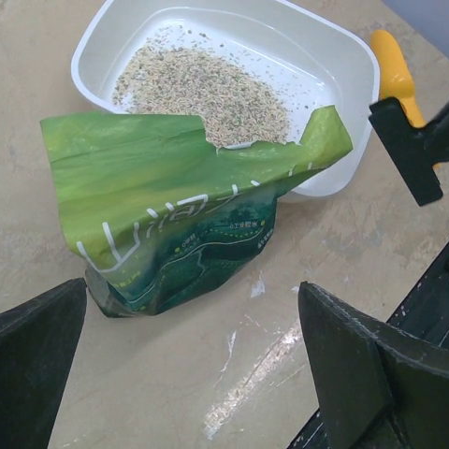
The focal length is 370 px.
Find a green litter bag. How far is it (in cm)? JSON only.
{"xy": [165, 214], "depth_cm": 24.0}
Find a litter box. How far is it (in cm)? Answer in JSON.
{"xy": [311, 60], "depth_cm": 54.5}
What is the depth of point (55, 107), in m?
0.475
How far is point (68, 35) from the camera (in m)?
0.518
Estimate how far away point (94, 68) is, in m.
0.453
